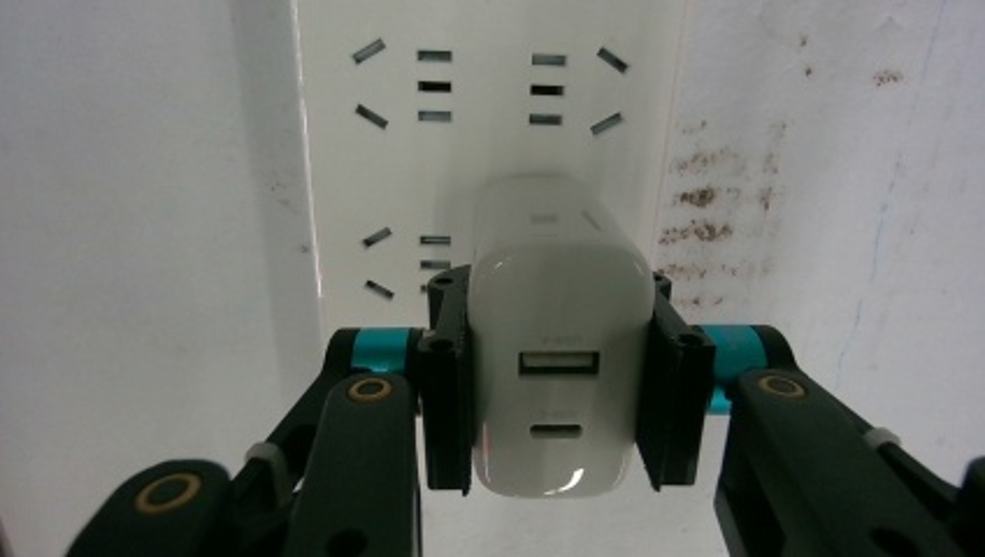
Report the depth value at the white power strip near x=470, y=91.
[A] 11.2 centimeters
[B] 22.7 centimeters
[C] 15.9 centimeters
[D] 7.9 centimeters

A

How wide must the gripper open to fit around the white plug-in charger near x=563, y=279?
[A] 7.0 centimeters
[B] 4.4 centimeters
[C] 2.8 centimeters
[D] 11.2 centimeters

C

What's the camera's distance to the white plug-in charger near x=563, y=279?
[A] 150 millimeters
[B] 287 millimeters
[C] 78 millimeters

C

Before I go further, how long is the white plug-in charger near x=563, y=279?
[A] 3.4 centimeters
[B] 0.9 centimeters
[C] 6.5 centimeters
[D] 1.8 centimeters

C

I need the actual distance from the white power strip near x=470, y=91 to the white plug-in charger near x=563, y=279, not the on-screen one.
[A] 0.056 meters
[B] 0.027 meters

A

